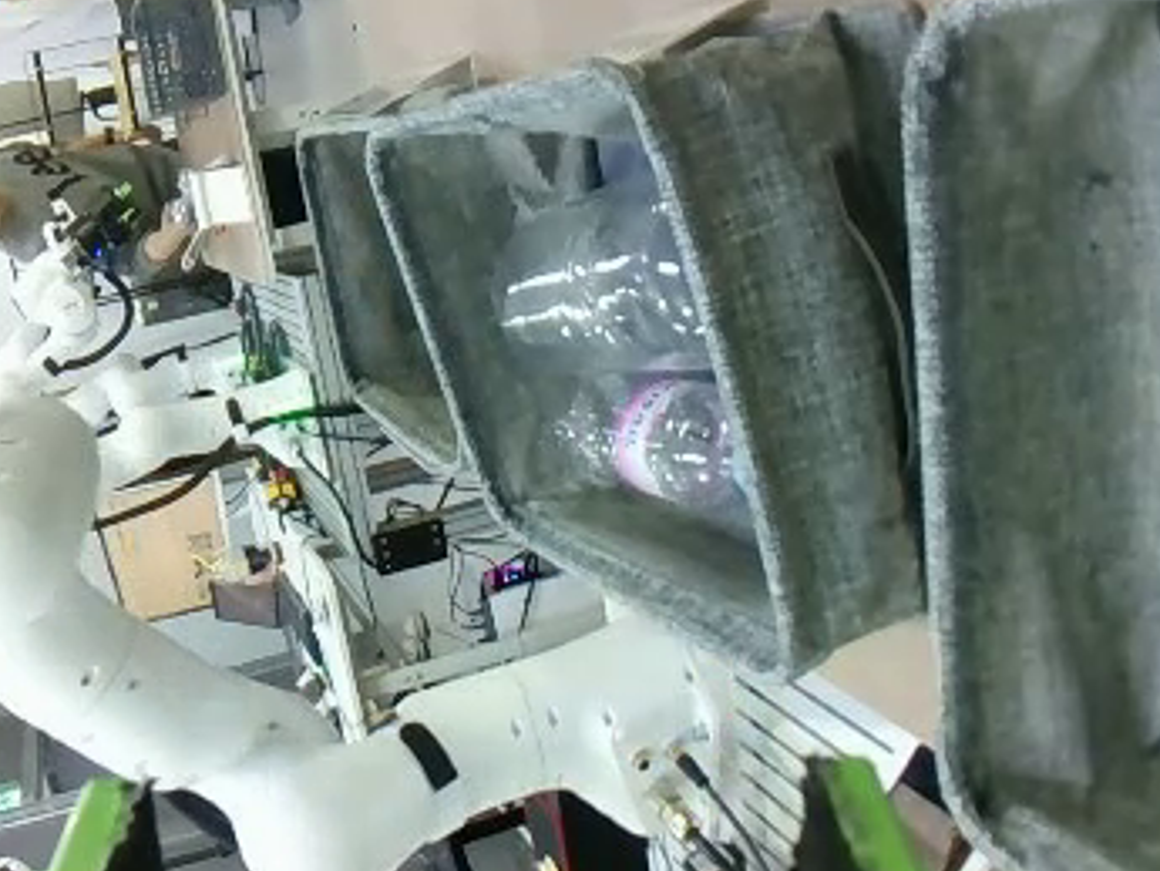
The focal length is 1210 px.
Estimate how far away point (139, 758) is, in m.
0.830
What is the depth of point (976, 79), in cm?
25.5
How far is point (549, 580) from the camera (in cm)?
250.8
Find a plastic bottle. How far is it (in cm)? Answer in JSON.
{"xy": [596, 287], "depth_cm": 52.2}
